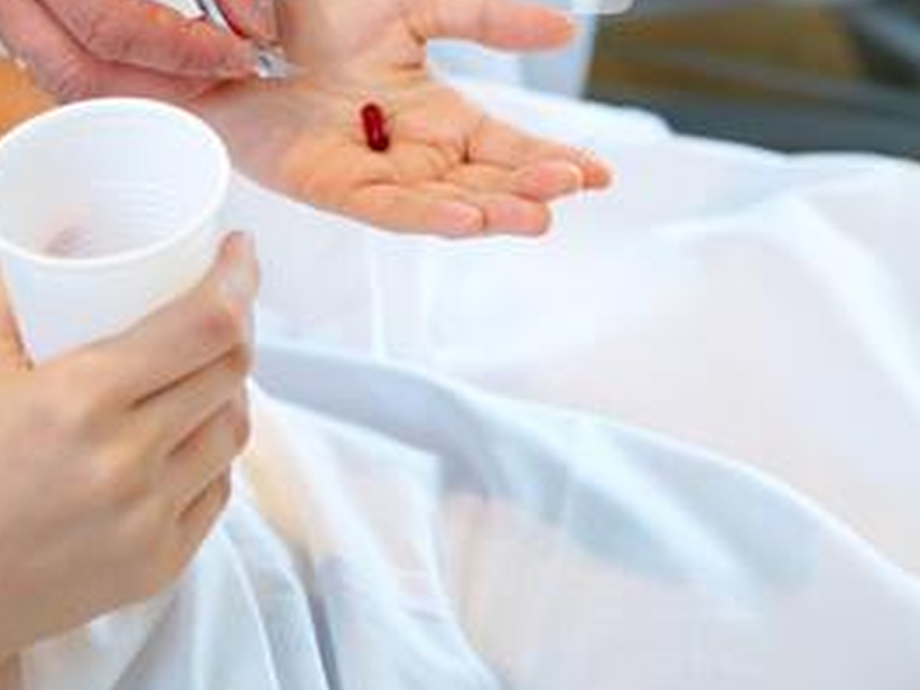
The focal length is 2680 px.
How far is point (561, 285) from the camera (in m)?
0.974
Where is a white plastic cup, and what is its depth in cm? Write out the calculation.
Pixel: (99, 215)
Endpoints: (12, 299), (204, 124)
Size in the image = sqrt((204 - 12)^2 + (299 - 124)^2) = 260 px
Physical size ≈ 7.2 cm
Distance = focal length * physical size / size in the image = 2680 * 7.2 / 260 = 74.2 cm
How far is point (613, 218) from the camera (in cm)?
101.0
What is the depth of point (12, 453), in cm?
74.3
